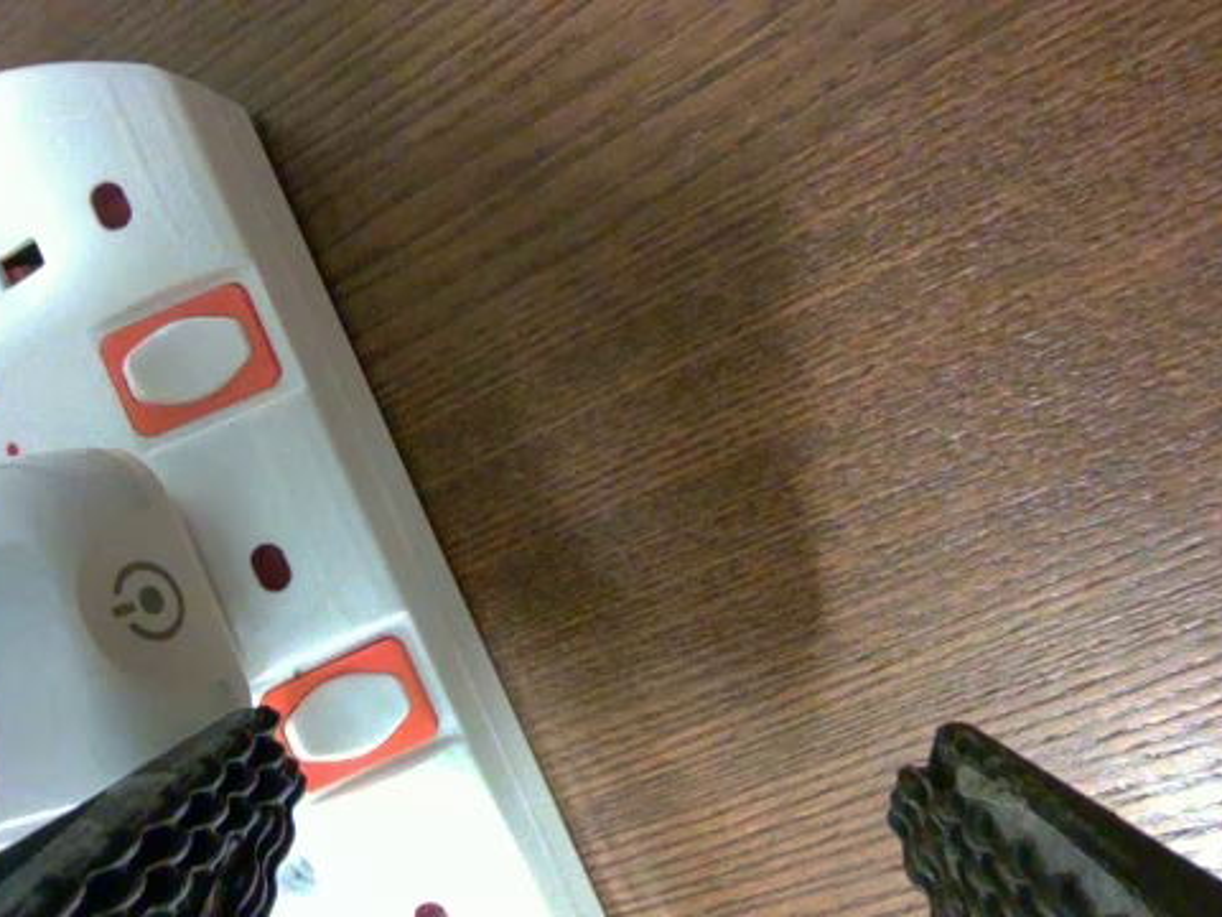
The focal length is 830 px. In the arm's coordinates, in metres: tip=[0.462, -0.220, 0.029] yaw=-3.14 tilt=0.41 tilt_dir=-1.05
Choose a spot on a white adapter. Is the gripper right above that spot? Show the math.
White adapter: pixel (24, 561)
Going straight down, the gripper lands at: (658, 660)
Offset right in the image ≈ -0.058 m
Offset up in the image ≈ 0.024 m
Image right, in the arm's axes = (cos(yaw), sin(yaw)) = (cos(-3.14), sin(-3.14)) = (-1.000, -0.002)
Image up, in the arm's axes = (-sin(yaw), cos(yaw)) = (0.002, -1.000)
Move = offset right × image right + offset up × image up = -0.058 × (-1.000, -0.002) + 0.024 × (0.002, -1.000) = (0.058, -0.024) m
New position = tip + move = (0.462, -0.220) + (0.058, -0.024) = (0.520, -0.244) m
Length of the move = √(0.058² + (-0.024)²) = 0.063 m
Lined up (within 0.02 m)? 0.063 ≥ 0.02, so no
